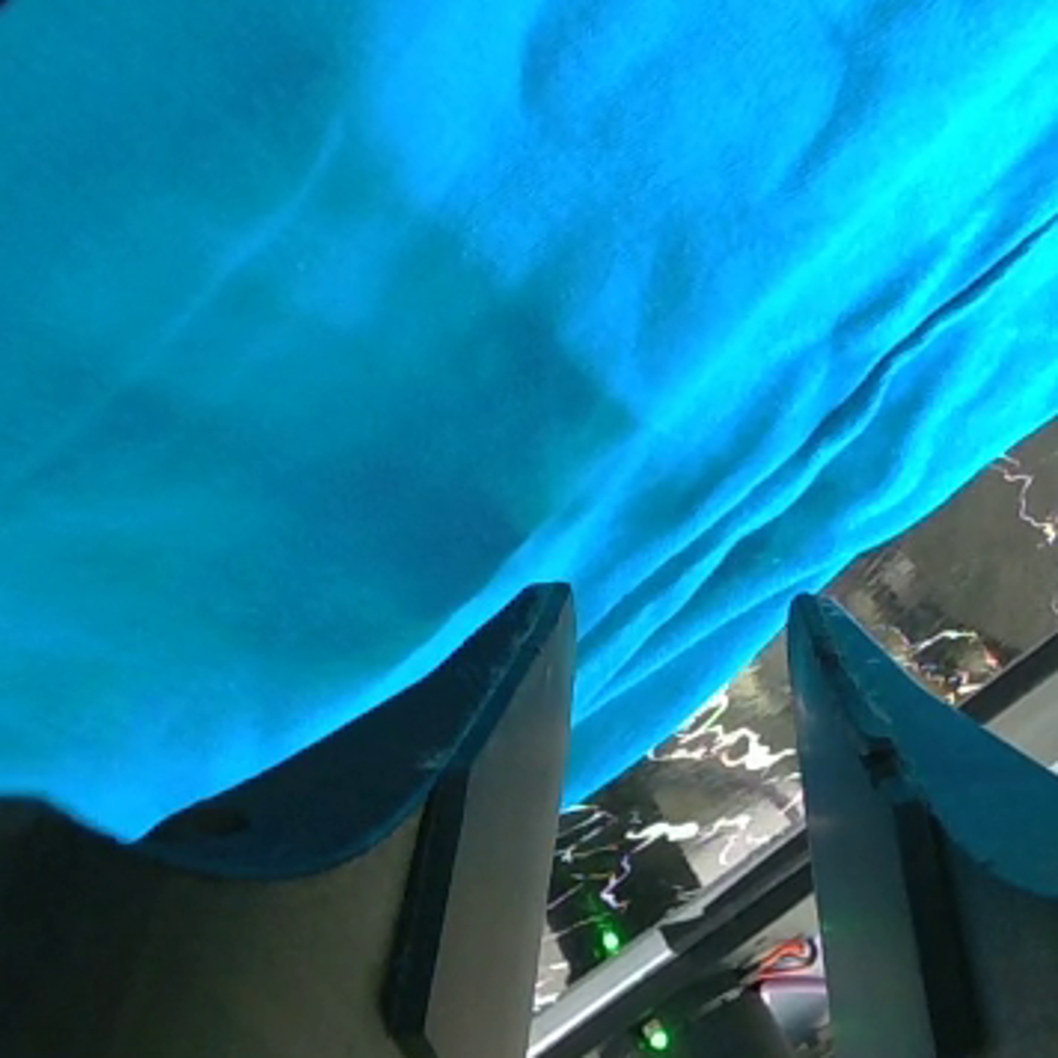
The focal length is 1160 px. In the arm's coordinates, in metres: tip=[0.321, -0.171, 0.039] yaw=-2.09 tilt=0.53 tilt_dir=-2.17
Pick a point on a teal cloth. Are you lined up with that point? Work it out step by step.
Teal cloth: at (500, 167)
Going straight down, the gripper lands at: (605, 506)
Error right in the image: about -0.008 m
Error up in the image: about 0.058 m
Image right, in the arm's axes = (cos(yaw), sin(yaw)) = (cos(-2.09), sin(-2.09)) = (-0.496, -0.868)
Image up, in the arm's axes = (-sin(yaw), cos(yaw)) = (0.868, -0.496)
Move = error right * image right + error up * image up = -0.008 * (-0.496, -0.868) + 0.058 * (0.868, -0.496) = (0.054, -0.022) m
Target = tip + move = (0.321, -0.171) + (0.054, -0.022) = (0.375, -0.193) m
Distance to move = sqrt(0.054^2 + (-0.022)^2) = 0.058 m
Lined up (within 0.02 m)? 0.058 >= 0.02, so no
